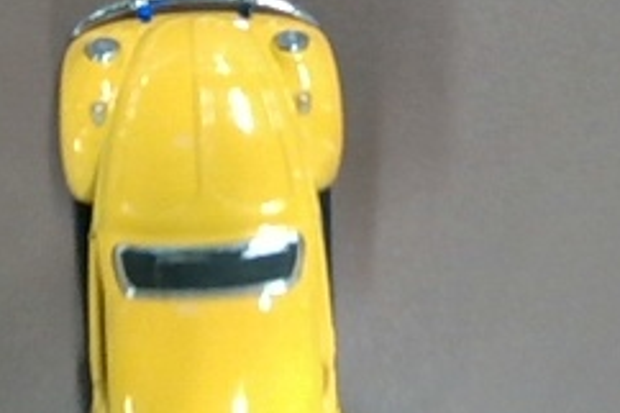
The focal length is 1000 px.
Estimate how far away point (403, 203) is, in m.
0.190
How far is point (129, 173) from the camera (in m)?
0.159
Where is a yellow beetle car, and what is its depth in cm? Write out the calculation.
Pixel: (201, 93)
Edges: (89, 297), (330, 295)
Apparent size = sqrt((330 - 89)**2 + (297 - 295)**2) = 241 px
Real size ~ 4.0 cm
Depth = focal length * real size / apparent size = 1000 * 4.0 / 241 = 16.6 cm
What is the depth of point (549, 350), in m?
0.198
